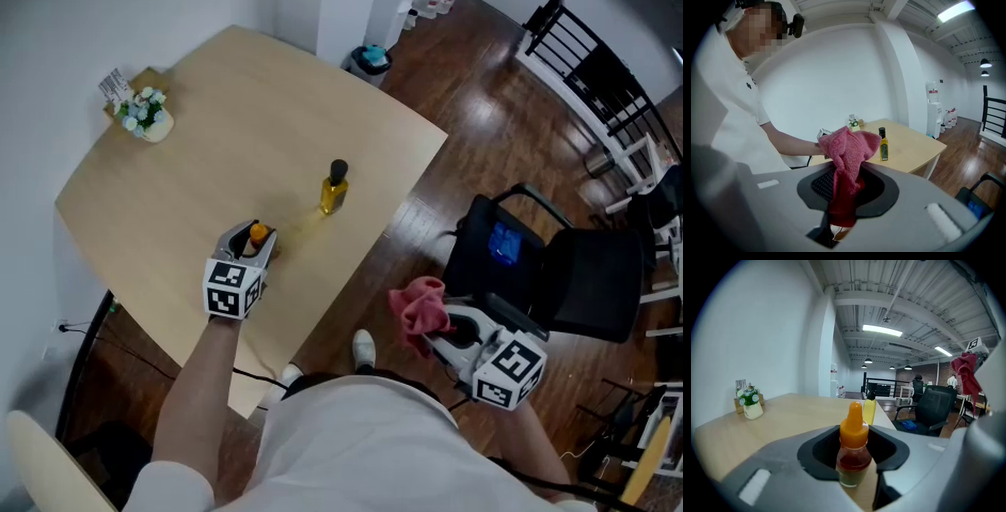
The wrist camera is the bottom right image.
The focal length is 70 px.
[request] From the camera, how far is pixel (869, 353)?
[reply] about 4.12 m
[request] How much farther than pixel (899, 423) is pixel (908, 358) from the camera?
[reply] about 3.08 m
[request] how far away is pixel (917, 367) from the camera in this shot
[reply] about 3.89 m
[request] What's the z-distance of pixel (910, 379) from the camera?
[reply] about 4.16 m
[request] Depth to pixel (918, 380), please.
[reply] about 1.86 m
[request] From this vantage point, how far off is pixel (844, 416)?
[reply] about 0.39 m
